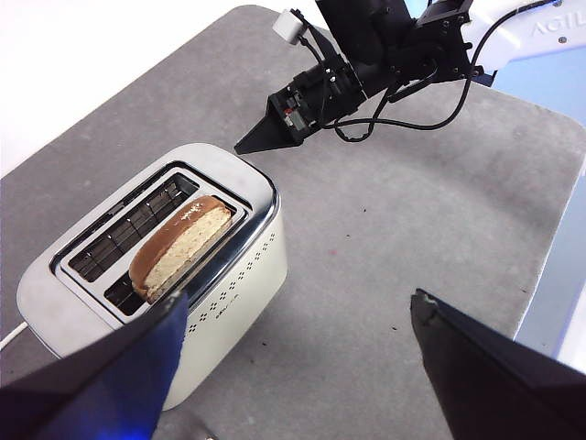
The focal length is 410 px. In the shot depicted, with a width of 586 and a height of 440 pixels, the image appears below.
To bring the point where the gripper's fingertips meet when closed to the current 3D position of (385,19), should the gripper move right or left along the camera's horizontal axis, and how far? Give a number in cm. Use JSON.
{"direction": "right", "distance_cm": 8.2}

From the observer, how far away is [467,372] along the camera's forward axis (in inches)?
3.80

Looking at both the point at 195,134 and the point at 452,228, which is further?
the point at 195,134

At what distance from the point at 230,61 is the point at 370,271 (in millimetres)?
543

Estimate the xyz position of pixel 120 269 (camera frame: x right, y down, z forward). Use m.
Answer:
(-0.167, 0.045, 0.389)

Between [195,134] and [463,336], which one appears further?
[195,134]

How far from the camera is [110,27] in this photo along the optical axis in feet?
2.424

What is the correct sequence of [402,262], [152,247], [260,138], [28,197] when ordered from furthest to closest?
[28,197] > [402,262] > [260,138] > [152,247]

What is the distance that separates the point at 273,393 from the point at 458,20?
437 millimetres

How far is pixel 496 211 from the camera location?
24.63 inches

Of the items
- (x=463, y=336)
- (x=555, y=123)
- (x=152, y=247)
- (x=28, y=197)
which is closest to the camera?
(x=463, y=336)

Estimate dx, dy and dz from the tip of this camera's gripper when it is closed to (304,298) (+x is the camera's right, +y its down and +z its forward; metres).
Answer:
(0.006, 0.078, 0.425)

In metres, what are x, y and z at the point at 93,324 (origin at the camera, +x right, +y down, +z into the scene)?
(-0.176, 0.089, 0.358)

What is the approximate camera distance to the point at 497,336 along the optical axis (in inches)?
3.82

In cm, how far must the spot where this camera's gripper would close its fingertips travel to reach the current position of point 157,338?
4.5

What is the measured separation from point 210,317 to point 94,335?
0.100 meters

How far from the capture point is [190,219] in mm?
345

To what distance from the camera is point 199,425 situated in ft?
1.551

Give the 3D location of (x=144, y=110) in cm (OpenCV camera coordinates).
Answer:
(-28.9, -20.5, 77.6)

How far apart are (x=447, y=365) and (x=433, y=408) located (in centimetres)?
42.4

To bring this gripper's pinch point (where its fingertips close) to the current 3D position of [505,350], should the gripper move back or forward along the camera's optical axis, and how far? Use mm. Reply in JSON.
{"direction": "back", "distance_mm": 43}

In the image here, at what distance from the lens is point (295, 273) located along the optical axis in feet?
1.903

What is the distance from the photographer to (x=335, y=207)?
0.643 metres

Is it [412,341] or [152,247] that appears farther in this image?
[412,341]

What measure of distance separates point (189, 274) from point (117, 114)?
0.523 metres

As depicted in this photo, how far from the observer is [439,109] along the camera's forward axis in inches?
29.81
